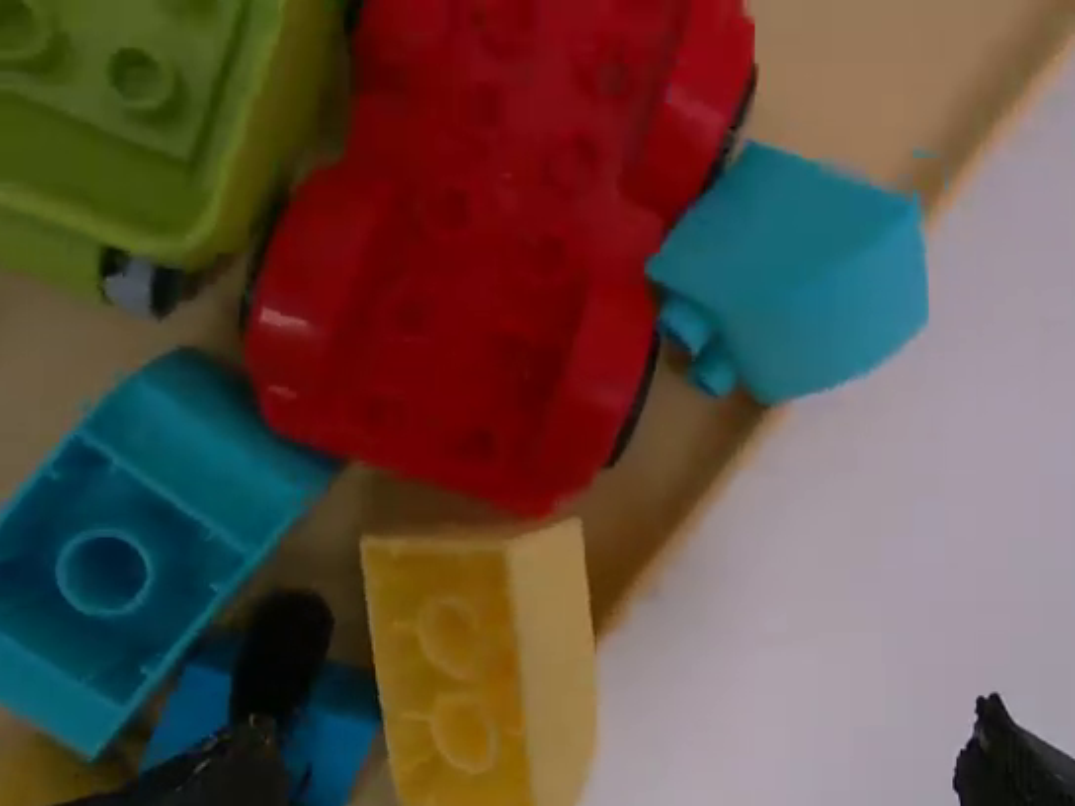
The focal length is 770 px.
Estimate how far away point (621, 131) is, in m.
0.116
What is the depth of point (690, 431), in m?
0.150
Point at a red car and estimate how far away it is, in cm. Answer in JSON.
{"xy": [489, 259], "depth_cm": 11.5}
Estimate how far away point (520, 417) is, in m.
0.120
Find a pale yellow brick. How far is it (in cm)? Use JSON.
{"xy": [485, 680], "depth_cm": 11.8}
